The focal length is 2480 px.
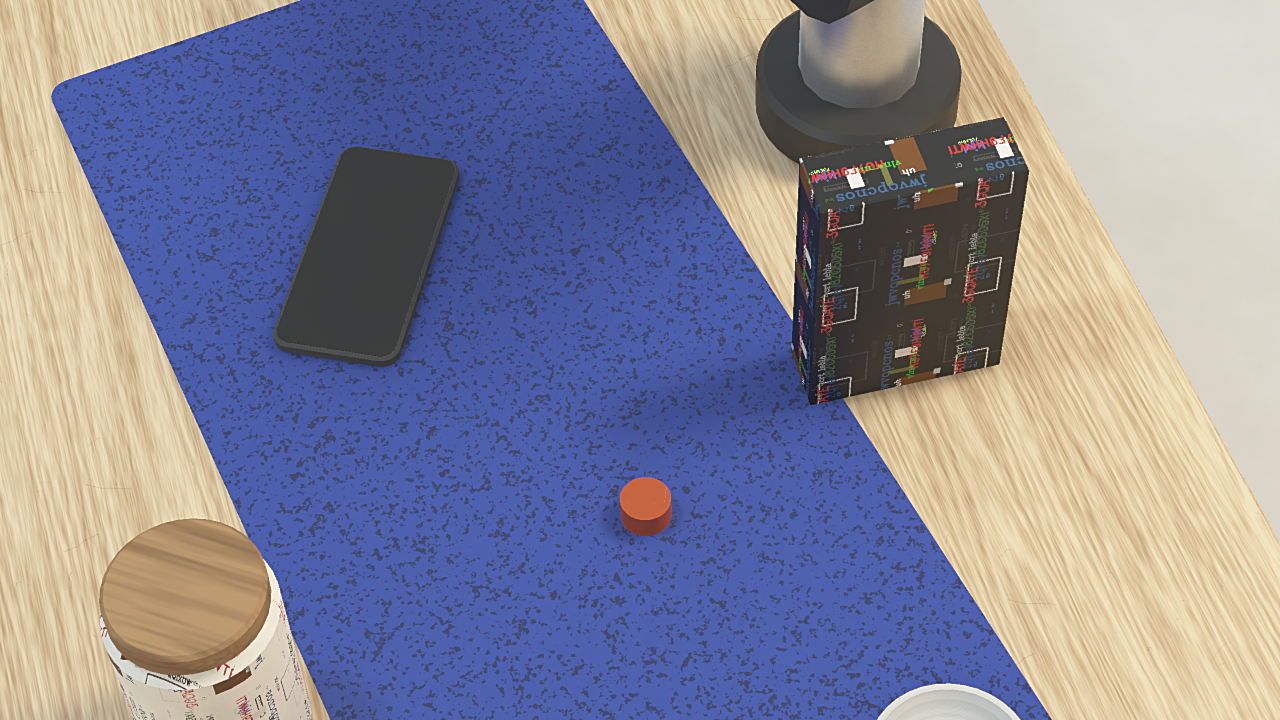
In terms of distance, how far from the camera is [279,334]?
4.290 feet

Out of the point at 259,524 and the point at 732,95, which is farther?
the point at 732,95

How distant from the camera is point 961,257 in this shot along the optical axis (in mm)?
1212

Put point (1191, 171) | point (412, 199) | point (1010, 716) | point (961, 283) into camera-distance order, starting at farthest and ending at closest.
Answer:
point (1191, 171) → point (412, 199) → point (961, 283) → point (1010, 716)

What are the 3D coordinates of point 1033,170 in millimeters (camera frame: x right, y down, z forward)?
(218, -105, 1376)

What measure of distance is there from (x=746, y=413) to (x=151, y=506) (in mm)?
306

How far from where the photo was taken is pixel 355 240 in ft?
4.413

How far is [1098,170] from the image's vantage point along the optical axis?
2212 mm

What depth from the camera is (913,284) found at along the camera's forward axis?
1.220 metres

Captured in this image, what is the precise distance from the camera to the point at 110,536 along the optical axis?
1245 mm

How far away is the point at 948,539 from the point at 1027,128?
0.280m

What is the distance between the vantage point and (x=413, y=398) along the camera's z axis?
50.82 inches

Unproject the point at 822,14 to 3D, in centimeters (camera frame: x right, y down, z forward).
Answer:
(9.4, -17.9, 128.5)

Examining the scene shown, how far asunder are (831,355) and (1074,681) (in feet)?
0.664

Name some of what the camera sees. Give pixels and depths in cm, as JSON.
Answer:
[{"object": "jar", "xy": [199, 627], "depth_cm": 106.0}, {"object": "cap", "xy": [645, 506], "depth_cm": 122.9}]

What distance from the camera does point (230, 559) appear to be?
1.080 m

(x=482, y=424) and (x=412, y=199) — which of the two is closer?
(x=482, y=424)

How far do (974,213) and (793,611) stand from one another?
0.694 feet
